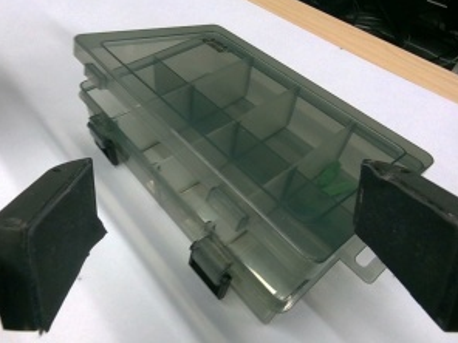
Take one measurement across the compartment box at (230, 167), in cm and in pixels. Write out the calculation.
True size ~ 19.6 cm
Edges: (88, 80), (362, 248)
Size in the image = sqrt((362 - 88)**2 + (248 - 80)**2) = 321 px
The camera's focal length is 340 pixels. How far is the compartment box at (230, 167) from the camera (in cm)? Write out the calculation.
Depth = focal length * true size / size in the image = 340 * 19.6 / 321 = 20.8 cm
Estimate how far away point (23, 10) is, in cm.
39.7
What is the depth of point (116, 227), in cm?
21.2
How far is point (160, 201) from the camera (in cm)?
21.6
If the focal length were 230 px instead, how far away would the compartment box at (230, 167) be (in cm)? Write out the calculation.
Depth = focal length * true size / size in the image = 230 * 19.6 / 321 = 14.0 cm
